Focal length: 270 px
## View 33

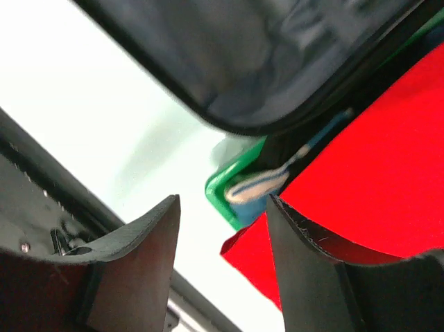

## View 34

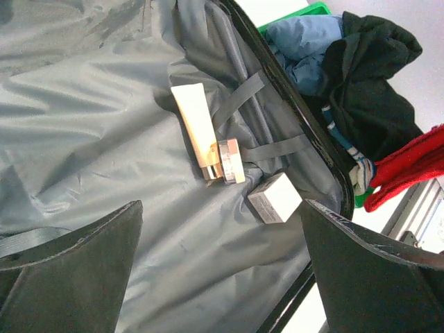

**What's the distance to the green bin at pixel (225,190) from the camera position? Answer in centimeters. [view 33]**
about 27.6 cm

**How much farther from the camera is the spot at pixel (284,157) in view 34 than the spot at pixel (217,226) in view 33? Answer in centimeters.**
9.3 cm

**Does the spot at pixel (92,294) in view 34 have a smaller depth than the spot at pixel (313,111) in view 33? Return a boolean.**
true

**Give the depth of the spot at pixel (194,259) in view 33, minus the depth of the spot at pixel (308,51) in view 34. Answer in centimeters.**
-5.6 cm

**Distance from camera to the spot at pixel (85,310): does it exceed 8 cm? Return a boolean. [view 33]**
false

